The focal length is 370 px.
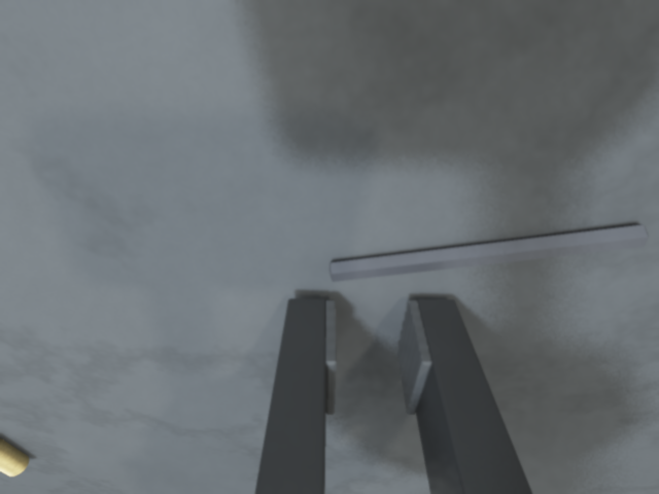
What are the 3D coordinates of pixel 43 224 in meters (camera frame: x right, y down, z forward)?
(-0.060, -0.005, 0.077)

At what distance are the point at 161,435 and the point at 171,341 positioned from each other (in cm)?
7.3

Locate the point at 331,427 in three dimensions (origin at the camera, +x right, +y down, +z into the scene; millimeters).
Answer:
(1, 67, 138)

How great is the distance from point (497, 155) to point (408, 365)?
48 millimetres

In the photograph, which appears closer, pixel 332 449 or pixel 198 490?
pixel 332 449

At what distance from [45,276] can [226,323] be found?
4.3 cm

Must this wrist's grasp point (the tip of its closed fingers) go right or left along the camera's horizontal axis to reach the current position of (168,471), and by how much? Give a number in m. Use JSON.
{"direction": "left", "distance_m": 0.088}

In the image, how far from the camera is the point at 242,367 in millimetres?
112

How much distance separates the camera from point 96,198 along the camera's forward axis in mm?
72

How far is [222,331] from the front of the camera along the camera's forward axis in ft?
0.328

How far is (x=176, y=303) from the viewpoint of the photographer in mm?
93

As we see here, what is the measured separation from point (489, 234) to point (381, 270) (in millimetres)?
22

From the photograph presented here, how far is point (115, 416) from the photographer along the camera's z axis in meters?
0.140

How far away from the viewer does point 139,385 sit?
12.3cm

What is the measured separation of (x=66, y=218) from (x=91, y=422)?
109mm

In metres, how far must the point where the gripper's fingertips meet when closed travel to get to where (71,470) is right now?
0.193

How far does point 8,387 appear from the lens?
5.04 inches

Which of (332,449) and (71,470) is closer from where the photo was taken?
(332,449)

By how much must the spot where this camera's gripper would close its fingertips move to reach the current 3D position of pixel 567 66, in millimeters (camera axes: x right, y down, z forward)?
(24, -45, -37)

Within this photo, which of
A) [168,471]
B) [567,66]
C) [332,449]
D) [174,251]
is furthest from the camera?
[168,471]

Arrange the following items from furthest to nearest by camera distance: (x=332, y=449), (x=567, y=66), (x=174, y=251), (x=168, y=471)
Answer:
(x=168, y=471)
(x=332, y=449)
(x=174, y=251)
(x=567, y=66)

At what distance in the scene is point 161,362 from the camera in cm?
11.2

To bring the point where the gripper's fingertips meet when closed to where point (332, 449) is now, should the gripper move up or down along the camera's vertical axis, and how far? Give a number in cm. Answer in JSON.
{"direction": "down", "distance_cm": 6.3}

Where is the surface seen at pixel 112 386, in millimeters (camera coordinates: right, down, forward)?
(-72, 47, 124)

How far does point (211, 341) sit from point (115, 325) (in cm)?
2.6

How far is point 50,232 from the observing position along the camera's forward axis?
79 mm
